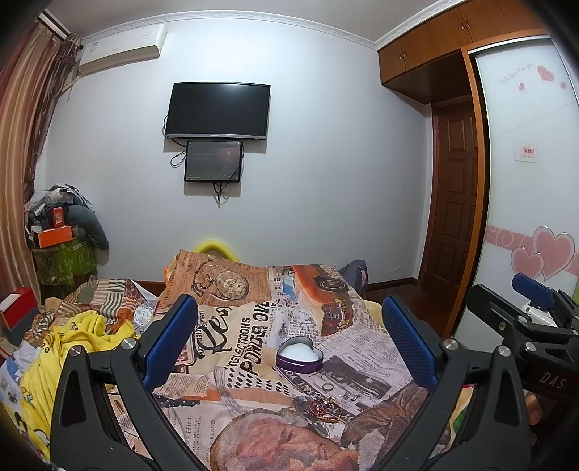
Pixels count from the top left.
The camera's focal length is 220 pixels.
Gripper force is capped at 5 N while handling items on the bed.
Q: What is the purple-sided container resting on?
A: the printed bedspread
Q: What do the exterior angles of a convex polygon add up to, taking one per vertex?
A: They add up to 360 degrees.
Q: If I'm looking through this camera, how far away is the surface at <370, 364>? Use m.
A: 0.419 m
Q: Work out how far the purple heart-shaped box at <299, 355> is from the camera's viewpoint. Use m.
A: 0.446 m
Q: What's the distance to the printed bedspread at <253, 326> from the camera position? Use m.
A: 0.541 m
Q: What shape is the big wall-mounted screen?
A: rectangular
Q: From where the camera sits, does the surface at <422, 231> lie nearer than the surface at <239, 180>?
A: nope
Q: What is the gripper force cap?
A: 5 N
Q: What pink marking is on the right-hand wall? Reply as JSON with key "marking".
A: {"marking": "hearts"}
